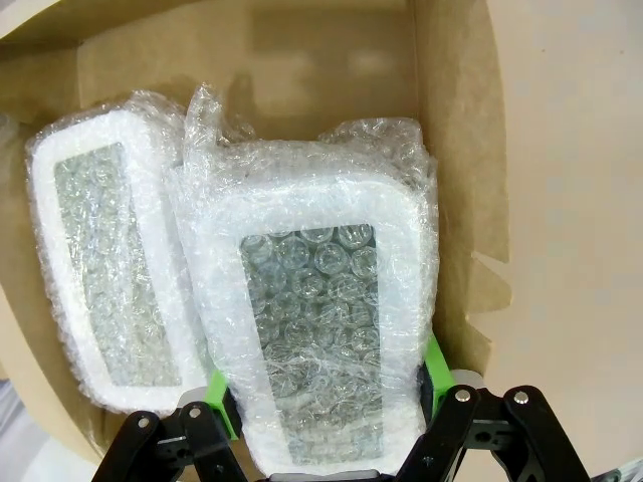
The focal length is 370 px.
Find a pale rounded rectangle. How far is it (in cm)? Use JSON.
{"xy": [146, 150], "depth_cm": 12.2}
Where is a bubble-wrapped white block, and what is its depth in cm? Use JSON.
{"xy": [315, 325], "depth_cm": 11.3}
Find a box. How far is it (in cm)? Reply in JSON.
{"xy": [297, 67], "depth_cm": 15.3}
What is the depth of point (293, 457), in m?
0.136
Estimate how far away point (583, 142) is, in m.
0.156
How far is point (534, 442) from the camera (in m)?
0.078
